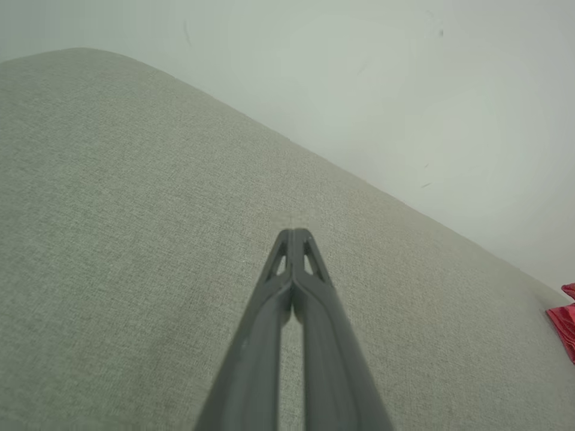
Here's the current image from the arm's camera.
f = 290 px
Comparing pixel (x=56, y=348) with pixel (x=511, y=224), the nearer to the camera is pixel (x=56, y=348).
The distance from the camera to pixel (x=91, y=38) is five hundred twenty-two millimetres.
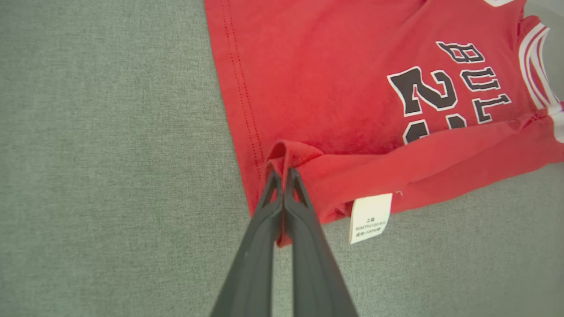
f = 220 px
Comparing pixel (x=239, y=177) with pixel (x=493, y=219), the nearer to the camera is pixel (x=239, y=177).
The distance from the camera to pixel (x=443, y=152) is one hundred forty-five millimetres.
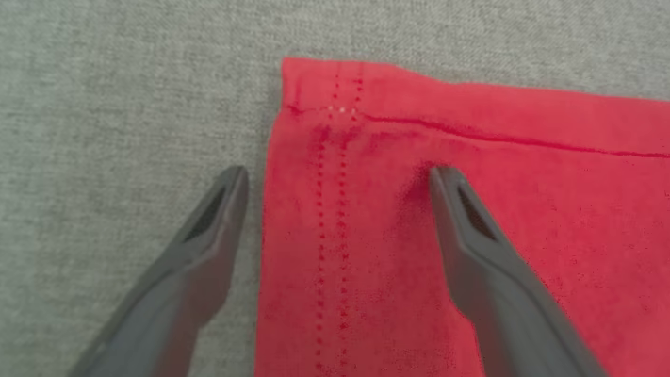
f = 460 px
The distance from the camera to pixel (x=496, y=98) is one hundred ten millimetres.
